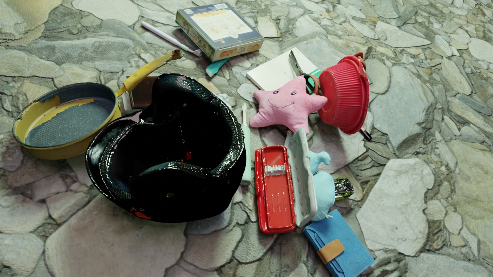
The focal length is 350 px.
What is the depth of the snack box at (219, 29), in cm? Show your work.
Opposite edges: (177, 10), (262, 43)
Real span across the line of sight: about 25.6 cm
Apparent span = sqrt((262 - 177)^2 + (43 - 10)^2) = 91 px
Distance = focal length * real span / apparent span = 350 * 25.6 / 91 = 98.5 cm
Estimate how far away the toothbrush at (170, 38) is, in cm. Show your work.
Opposite edges: (141, 24), (201, 54)
Real span across the line of sight: about 18.2 cm
Apparent span = sqrt((201 - 141)^2 + (54 - 24)^2) = 67 px
Distance = focal length * real span / apparent span = 350 * 18.2 / 67 = 95.1 cm
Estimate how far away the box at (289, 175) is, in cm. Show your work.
Opposite edges: (287, 134), (300, 226)
Real span across the line of sight: about 19.3 cm
Apparent span = sqrt((300 - 287)^2 + (226 - 134)^2) = 93 px
Distance = focal length * real span / apparent span = 350 * 19.3 / 93 = 72.6 cm
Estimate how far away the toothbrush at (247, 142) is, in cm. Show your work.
Opposite edges: (245, 103), (244, 185)
Real span across the line of sight: about 19.1 cm
Apparent span = sqrt((245 - 244)^2 + (185 - 103)^2) = 82 px
Distance = focal length * real span / apparent span = 350 * 19.1 / 82 = 81.5 cm
